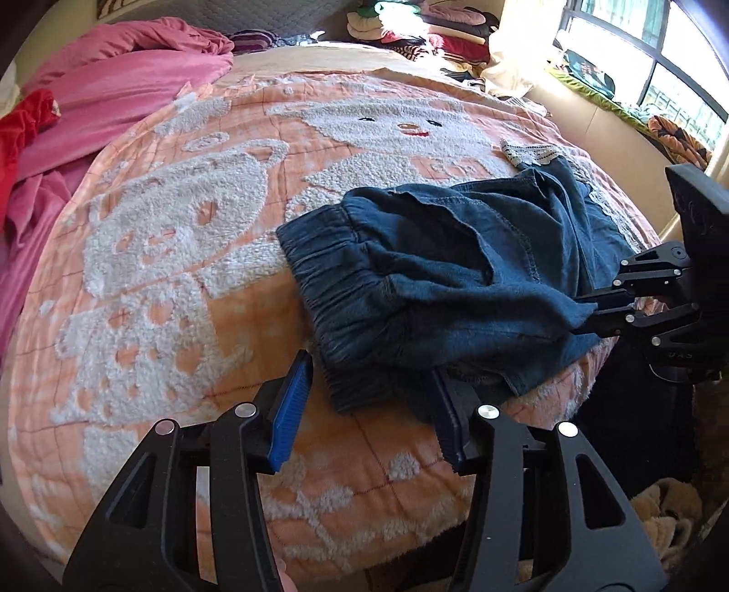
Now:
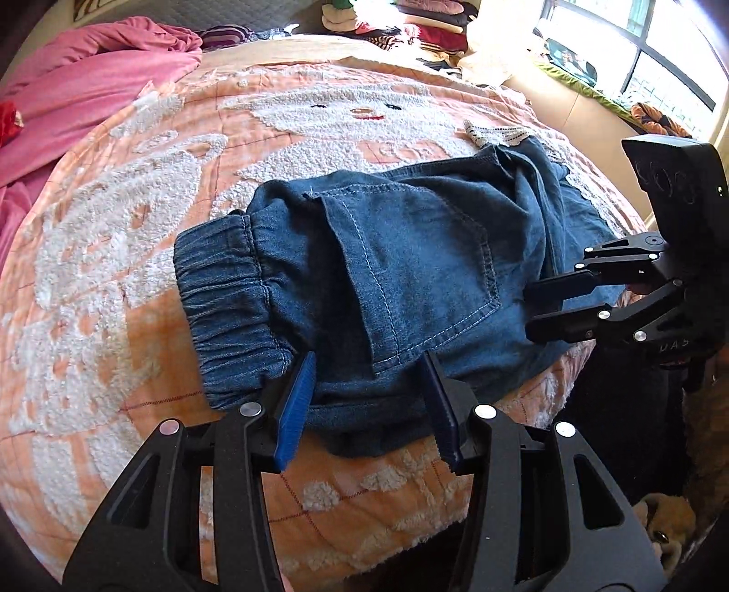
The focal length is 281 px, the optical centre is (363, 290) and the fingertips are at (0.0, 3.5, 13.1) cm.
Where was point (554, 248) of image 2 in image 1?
[585, 259]
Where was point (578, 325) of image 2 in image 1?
[610, 325]
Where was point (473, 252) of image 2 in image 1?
[521, 257]
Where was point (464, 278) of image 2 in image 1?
[517, 278]
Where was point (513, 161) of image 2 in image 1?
[546, 182]
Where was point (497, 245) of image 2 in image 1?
[539, 253]
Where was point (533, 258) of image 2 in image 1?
[569, 266]
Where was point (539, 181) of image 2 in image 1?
[567, 200]
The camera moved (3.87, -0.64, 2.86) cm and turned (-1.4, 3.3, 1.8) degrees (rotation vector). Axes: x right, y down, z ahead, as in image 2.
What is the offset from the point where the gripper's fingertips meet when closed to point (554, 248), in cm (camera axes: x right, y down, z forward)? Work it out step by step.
Match in image 1: (585, 259)
Lens distortion: too large to triangulate
Depth ≈ 18.6 cm
Right of the camera ≈ 15.3 cm
Down from the camera ≈ -3.4 cm
Offset = (right, down, depth) - fingertips = (15.3, -3.4, 18.6) - (0.0, 3.5, 13.1) = (15.3, -6.9, 5.5) cm
If I closed now, would that point be between the fingertips? no
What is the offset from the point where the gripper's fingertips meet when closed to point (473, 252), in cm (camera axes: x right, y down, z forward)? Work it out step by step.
Match in image 1: (521, 257)
Lens distortion: too large to triangulate
Depth ≈ 16.9 cm
Right of the camera ≈ 7.0 cm
Down from the camera ≈ -2.4 cm
Offset = (right, down, depth) - fingertips = (7.0, -2.4, 16.9) - (0.0, 3.5, 13.1) = (7.0, -5.9, 3.8) cm
If I closed now, would that point be between the fingertips? no
